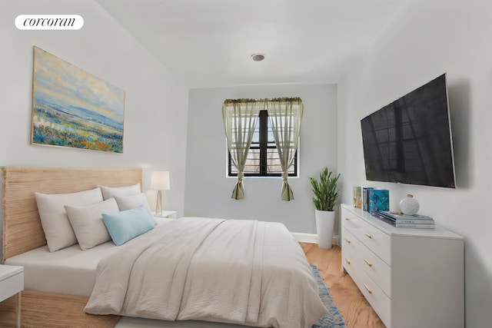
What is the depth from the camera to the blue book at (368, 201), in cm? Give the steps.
Edge pixels: (368, 187), (366, 211)
Physical size across the view ≈ 26.0 cm
Size in pixels = sqrt((368 - 366)^2 + (211 - 187)^2) = 24 px
Focal length ≈ 230 px
Depth = focal length * physical size / size in pixels = 230 * 26.0 / 24 = 249.2 cm
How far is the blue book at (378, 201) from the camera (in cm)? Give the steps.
Edge pixels: (372, 188), (372, 213)
Physical size across the view ≈ 25.3 cm
Size in pixels = 213 - 188 = 25 px
Depth = focal length * physical size / size in pixels = 230 * 25.3 / 25 = 232.8 cm
